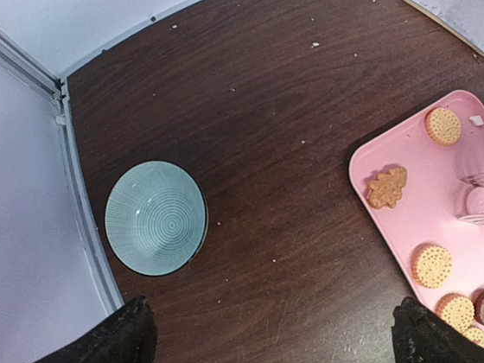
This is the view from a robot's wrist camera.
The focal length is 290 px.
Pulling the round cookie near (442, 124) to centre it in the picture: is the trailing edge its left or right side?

Right.

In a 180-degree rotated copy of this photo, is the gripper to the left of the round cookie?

No.

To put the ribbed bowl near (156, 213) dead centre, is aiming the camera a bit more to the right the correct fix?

No.

